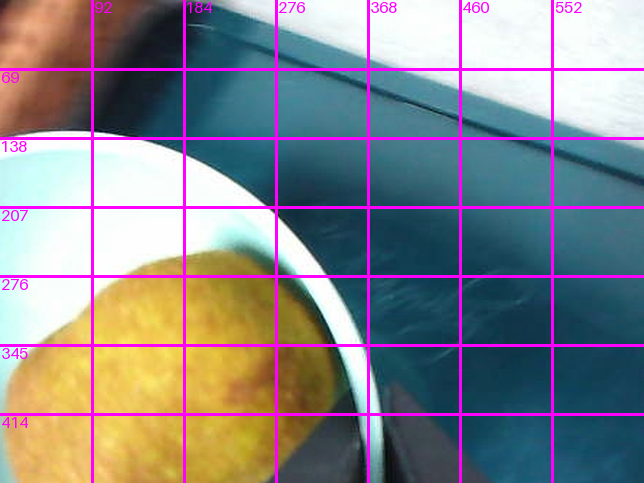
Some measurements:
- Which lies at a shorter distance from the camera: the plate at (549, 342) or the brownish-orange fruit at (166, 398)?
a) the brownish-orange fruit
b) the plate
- a)
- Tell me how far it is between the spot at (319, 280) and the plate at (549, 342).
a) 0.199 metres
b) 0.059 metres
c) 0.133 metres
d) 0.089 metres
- c)
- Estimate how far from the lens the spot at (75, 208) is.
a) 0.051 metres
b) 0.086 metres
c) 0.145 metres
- c)
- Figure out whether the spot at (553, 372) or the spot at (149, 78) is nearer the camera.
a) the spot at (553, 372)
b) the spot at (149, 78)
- a)
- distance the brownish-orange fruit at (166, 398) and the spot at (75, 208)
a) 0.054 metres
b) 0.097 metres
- a)
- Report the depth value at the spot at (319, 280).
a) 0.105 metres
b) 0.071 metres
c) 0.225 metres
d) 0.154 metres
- a)
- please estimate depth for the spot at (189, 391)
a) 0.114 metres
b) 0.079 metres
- a)
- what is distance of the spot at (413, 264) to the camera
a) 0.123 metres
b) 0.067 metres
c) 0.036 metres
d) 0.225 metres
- d)
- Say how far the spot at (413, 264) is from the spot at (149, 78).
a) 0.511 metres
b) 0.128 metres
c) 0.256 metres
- b)
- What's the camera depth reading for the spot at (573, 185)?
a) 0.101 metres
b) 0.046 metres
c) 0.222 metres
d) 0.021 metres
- c)
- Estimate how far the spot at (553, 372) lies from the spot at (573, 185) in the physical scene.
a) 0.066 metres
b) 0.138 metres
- a)
